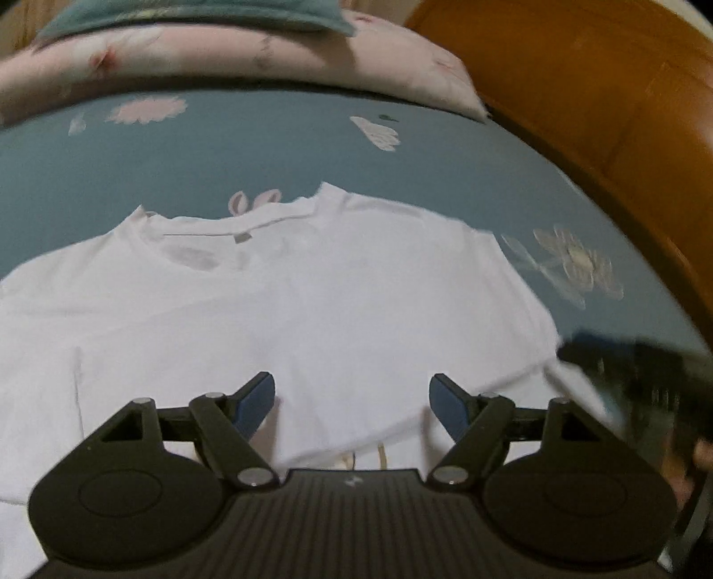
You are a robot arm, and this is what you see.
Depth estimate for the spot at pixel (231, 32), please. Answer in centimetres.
44.2 cm
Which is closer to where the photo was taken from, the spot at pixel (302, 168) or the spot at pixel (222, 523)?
the spot at pixel (222, 523)
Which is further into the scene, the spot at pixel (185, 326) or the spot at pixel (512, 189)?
the spot at pixel (512, 189)
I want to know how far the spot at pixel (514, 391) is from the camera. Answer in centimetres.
20.9 cm
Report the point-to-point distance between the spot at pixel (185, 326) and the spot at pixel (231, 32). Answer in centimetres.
59.6 cm
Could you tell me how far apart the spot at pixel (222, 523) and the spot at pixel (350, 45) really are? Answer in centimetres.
76.5 cm
